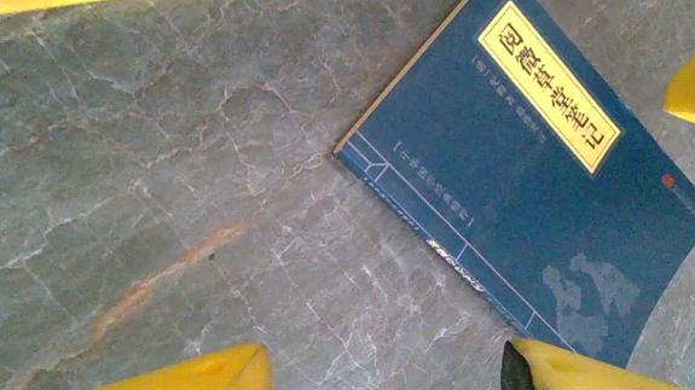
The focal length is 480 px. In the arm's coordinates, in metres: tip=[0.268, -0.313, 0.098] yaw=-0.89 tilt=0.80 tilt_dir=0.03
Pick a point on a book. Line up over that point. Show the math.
Book: pixel (501, 146)
Where the gripper would land: (261, 324)
Gap right in the picture: about 0.103 m
Gap up in the picture: about 0.073 m
Picture right, in the arm's axes = (cos(yaw), sin(yaw)) = (cos(-0.89), sin(-0.89)) = (0.629, -0.777)
Picture up, in the arm's axes = (-sin(yaw), cos(yaw)) = (0.777, 0.629)
Move = gap right * picture right + gap up * picture up = 0.103 * (0.629, -0.777) + 0.073 * (0.777, 0.629) = (0.122, -0.034) m
Goal = tip + move = (0.268, -0.313) + (0.122, -0.034) = (0.390, -0.347) m
Length of the move = sqrt(0.122^2 + (-0.034)^2) = 0.127 m
Lined up already (within 0.02 m)? 0.127 >= 0.02, so no
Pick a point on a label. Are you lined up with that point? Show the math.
Label: pixel (514, 44)
Where the gripper would land: (261, 324)
Gap right in the picture: about 0.111 m
Gap up in the picture: about 0.123 m
Picture right, in the arm's axes = (cos(yaw), sin(yaw)) = (cos(-0.89), sin(-0.89)) = (0.629, -0.777)
Picture up, in the arm's axes = (-sin(yaw), cos(yaw)) = (0.777, 0.629)
Move = gap right * picture right + gap up * picture up = 0.111 * (0.629, -0.777) + 0.123 * (0.777, 0.629) = (0.165, -0.009) m
Goal = tip + move = (0.268, -0.313) + (0.165, -0.009) = (0.433, -0.322) m
Length of the move = sqrt(0.165^2 + (-0.009)^2) = 0.165 m
Lined up (within 0.02 m)? 0.165 >= 0.02, so no
